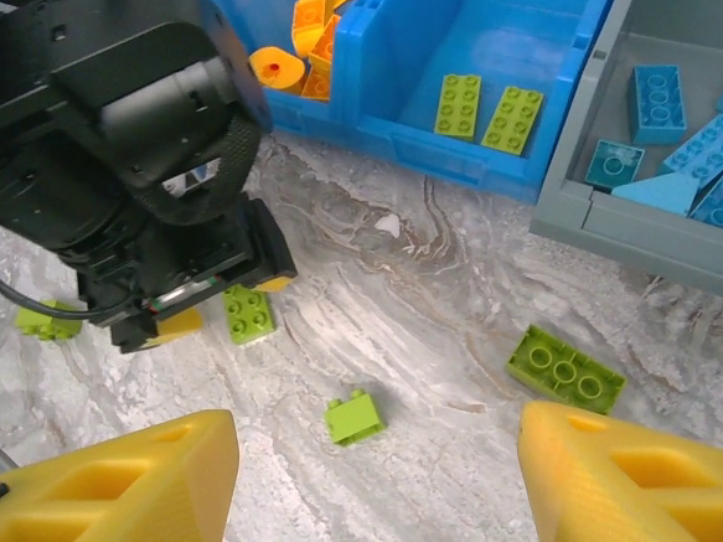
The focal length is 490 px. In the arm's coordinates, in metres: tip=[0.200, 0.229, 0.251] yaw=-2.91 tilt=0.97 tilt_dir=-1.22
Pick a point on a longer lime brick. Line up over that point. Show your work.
Longer lime brick: at (545, 362)
Where the gripper would land: (444, 488)
Error right in the image ≈ 0.070 m
Error up in the image ≈ 0.069 m
Image right, in the arm's axes = (cos(yaw), sin(yaw)) = (cos(-2.91), sin(-2.91)) = (-0.973, -0.230)
Image up, in the arm's axes = (-sin(yaw), cos(yaw)) = (0.230, -0.973)
Move = error right × image right + error up × image up = 0.070 × (-0.973, -0.230) + 0.069 × (0.230, -0.973) = (-0.052, -0.083) m
Target = tip + move = (0.200, 0.229) + (-0.052, -0.083) = (0.148, 0.146) m
Length of the move = √((-0.052)² + (-0.083)²) = 0.098 m
Already lined up (within 0.02 m)? 0.098 ≥ 0.02, so no
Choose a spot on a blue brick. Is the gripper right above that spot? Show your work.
Blue brick: at (657, 117)
Where the gripper would land: (444, 488)
Error right in the image ≈ 0.187 m
Error up in the image ≈ 0.248 m
Image right, in the arm's axes = (cos(yaw), sin(yaw)) = (cos(-2.91), sin(-2.91)) = (-0.973, -0.230)
Image up, in the arm's axes = (-sin(yaw), cos(yaw)) = (0.230, -0.973)
Move = error right × image right + error up × image up = 0.187 × (-0.973, -0.230) + 0.248 × (0.230, -0.973) = (-0.125, -0.284) m
Target = tip + move = (0.200, 0.229) + (-0.125, -0.284) = (0.075, -0.055) m
Length of the move = √((-0.125)² + (-0.284)²) = 0.310 m
Lined up (within 0.02 m)? 0.310 ≥ 0.02, so no
